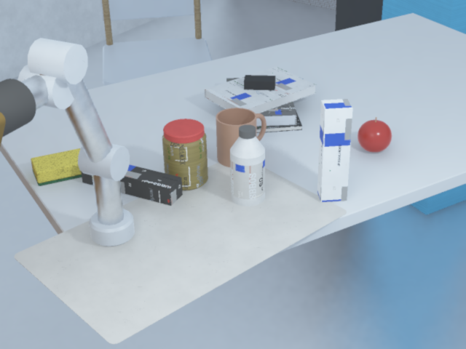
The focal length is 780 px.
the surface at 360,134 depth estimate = 1.5 m.
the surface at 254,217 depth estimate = 1.4 m.
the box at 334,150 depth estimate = 1.4 m.
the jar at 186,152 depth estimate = 1.4 m.
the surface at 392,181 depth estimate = 1.5 m.
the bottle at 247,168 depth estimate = 1.4 m.
